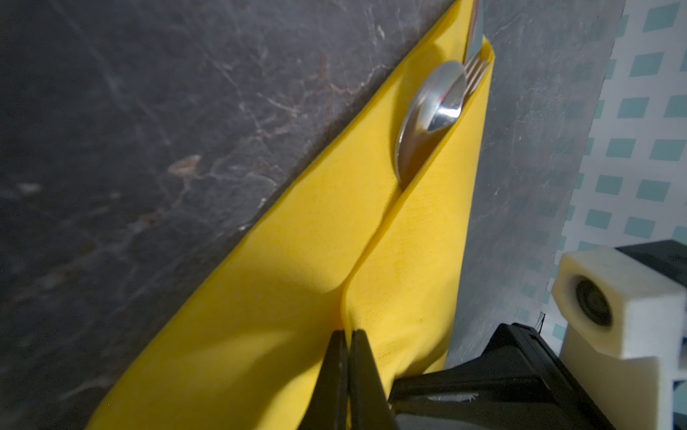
- Question for the scene: gripper goes 60 mm ahead in its facing direction — is the spoon near (435, 109) still beyond it?
[A] Yes
[B] No
- B
- Should the TCP slide left or right to align with the spoon near (435, 109)?
[A] right
[B] left
- A
- On the wrist camera, does the arm need to shift up or down to be pointed dead at the spoon near (435, 109)?
[A] up
[B] down
- A
